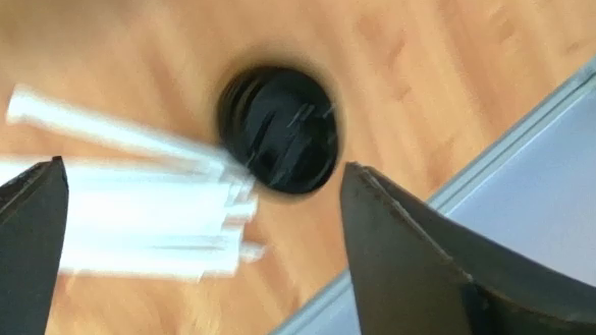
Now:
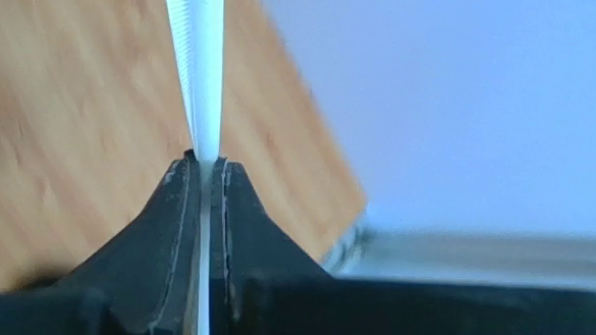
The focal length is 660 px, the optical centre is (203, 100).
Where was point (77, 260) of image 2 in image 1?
[301, 53]
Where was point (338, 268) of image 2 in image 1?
[578, 93]
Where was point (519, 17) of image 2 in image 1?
out of view
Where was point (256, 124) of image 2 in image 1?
out of view
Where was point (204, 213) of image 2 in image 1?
on the gripper
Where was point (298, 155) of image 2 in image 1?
out of view
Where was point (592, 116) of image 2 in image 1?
out of view
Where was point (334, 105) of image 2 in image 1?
out of view
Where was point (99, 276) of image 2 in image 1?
on the gripper
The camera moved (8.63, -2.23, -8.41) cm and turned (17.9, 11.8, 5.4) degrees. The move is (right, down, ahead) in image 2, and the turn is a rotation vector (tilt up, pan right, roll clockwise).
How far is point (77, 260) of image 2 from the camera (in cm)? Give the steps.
In image 1: (301, 53)
Lens distortion: small
With the camera's turn undone = (301, 53) rotated by (-17.9, -11.8, -5.4) degrees = (169, 260)
Disparity in x = 169 − 77 = 92 px
Pixels from centre = 169 − 203 = -34 px
Depth = (focal length × move right − pixels from centre × move ahead) / disparity = (660 × 8.63 − (-34) × (-8.41)) / 92 = (5695.8 − 285.94) / 92 = 5409.86 / 92 = 58.8 cm
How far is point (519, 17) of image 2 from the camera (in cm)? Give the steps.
In image 1: out of view, so can't triangulate
Depth ≈ 56.4 cm
